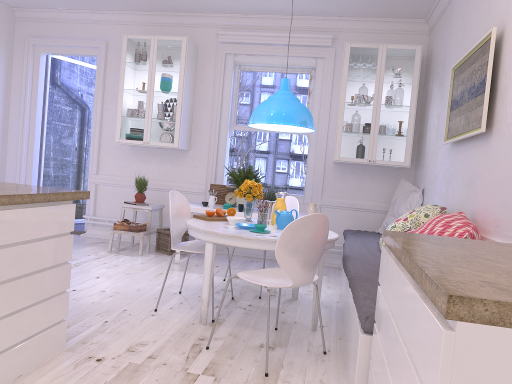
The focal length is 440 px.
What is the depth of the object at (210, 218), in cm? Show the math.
Endpoints: (193, 217), (226, 217)
True span: about 26.4 cm
Span in pixels = 226 - 193 = 33 px
Distance = focal length * true span / span in pixels = 440 * 26.4 / 33 = 352.0 cm
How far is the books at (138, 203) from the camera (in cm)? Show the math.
Endpoints: (124, 202), (148, 204)
True span: about 29.4 cm
Span in pixels = sqrt((148 - 124)^2 + (204 - 202)^2) = 24 px
Distance = focal length * true span / span in pixels = 440 * 29.4 / 24 = 539.0 cm
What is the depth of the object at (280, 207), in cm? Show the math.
Endpoints: (280, 192), (275, 224)
True span: about 26.0 cm
Span in pixels = sqrt((280 - 275)^2 + (224 - 192)^2) = 32 px
Distance = focal length * true span / span in pixels = 440 * 26.0 / 32 = 357.5 cm
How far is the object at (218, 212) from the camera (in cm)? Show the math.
Endpoints: (205, 212), (236, 212)
True span: about 24.8 cm
Span in pixels = 236 - 205 = 31 px
Distance = focal length * true span / span in pixels = 440 * 24.8 / 31 = 352.0 cm
